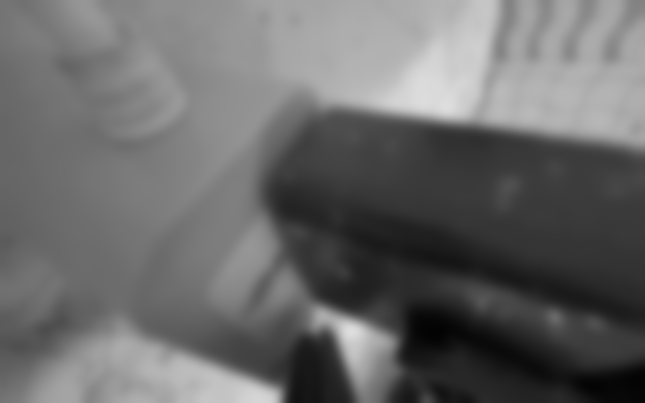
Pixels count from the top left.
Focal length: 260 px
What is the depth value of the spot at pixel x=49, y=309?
Somewhere near 6.7 cm.
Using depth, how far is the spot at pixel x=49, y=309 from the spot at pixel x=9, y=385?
~1.9 cm
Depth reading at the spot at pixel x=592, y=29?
46.3 cm.
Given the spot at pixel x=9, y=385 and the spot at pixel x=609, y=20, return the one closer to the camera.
Going with the spot at pixel x=9, y=385.
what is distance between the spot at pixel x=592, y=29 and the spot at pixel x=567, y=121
17.1 cm
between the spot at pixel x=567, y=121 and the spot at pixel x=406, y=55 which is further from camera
the spot at pixel x=567, y=121
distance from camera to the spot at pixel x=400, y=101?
It's roughly 21.9 cm from the lens.
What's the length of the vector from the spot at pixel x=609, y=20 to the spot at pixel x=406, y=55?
Roughly 51.6 cm.
